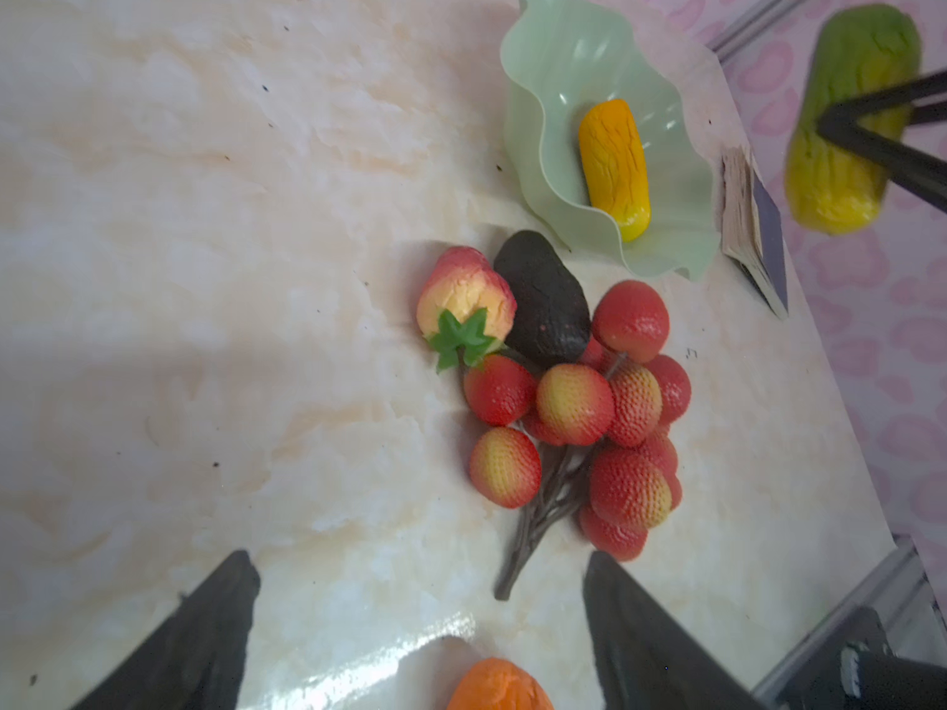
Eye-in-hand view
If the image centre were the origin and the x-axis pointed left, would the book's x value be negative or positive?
Negative.
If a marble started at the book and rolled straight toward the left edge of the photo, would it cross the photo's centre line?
Yes.
